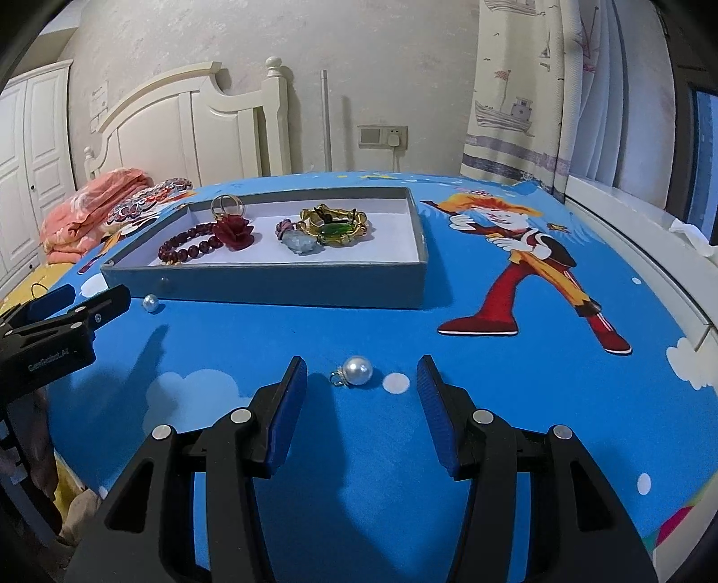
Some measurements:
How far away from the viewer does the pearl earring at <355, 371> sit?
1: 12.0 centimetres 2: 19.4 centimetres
1
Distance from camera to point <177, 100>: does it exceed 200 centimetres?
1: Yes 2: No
2
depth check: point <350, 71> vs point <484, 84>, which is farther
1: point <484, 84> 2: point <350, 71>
2
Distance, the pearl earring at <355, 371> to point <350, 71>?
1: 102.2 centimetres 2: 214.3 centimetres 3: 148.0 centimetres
1
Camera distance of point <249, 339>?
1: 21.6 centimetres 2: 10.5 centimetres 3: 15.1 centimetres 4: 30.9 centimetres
3
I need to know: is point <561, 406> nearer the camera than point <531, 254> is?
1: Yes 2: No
1
